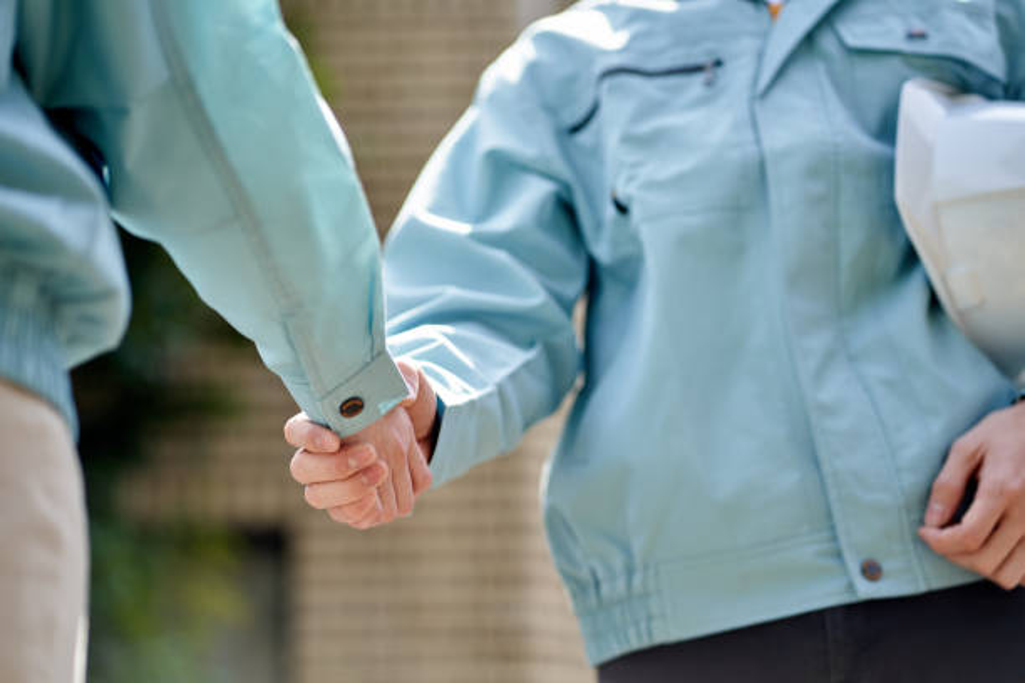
The distance from the camera to the jacket cuff at (x=355, y=397) is 205 centimetres.
Looking at the point at (x=921, y=114) and the point at (x=103, y=268), the one further back is the point at (x=921, y=114).
Measured point to point, the jacket cuff at (x=355, y=397) and the point at (x=103, y=268) are 34 centimetres apart.
The camera sees the point at (x=401, y=449) at a depth of 218 centimetres.
